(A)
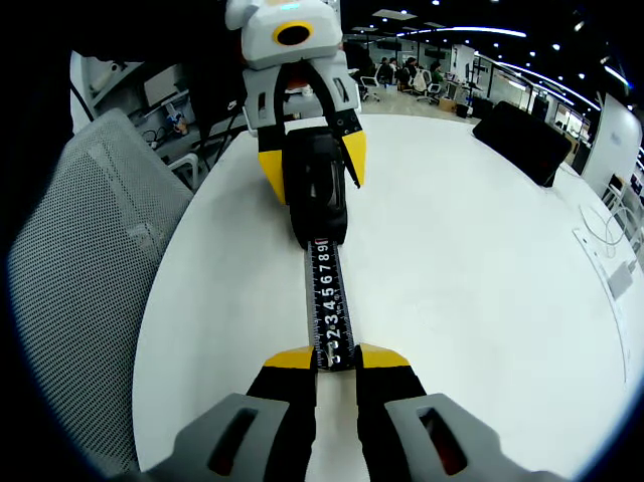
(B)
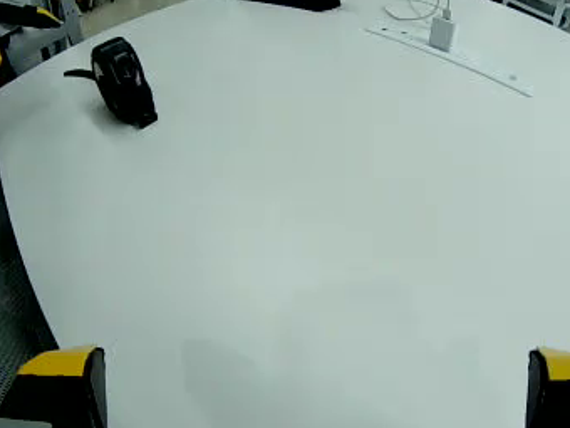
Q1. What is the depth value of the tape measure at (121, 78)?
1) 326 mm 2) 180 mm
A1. 1) 326 mm

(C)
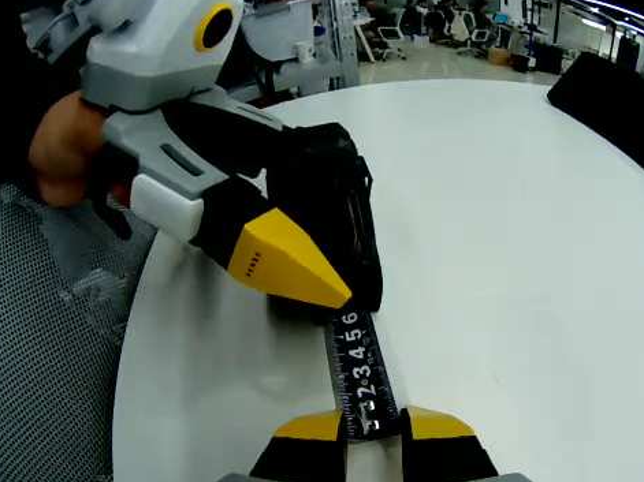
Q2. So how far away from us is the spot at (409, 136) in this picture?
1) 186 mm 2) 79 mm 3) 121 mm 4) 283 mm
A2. 4) 283 mm

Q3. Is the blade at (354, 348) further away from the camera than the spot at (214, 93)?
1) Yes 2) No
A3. 2) No

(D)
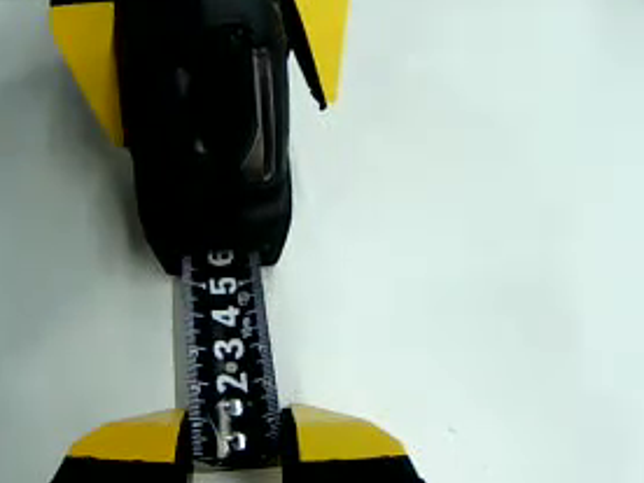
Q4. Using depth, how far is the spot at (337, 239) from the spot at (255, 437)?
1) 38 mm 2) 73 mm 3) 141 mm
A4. 2) 73 mm

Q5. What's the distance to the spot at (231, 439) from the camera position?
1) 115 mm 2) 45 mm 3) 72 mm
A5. 1) 115 mm

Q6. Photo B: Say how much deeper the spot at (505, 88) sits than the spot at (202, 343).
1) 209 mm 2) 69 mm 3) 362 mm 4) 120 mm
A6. 1) 209 mm

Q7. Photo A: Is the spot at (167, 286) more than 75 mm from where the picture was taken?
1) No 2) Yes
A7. 2) Yes

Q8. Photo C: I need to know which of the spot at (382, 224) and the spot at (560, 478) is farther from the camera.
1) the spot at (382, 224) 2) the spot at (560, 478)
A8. 1) the spot at (382, 224)

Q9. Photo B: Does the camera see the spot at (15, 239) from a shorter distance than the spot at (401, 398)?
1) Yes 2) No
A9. 2) No

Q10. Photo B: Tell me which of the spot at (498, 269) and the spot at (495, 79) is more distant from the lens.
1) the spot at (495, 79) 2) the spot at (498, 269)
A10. 1) the spot at (495, 79)

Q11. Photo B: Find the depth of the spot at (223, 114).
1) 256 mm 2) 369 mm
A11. 2) 369 mm

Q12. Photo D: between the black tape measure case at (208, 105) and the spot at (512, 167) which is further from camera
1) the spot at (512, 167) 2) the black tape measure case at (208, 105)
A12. 1) the spot at (512, 167)

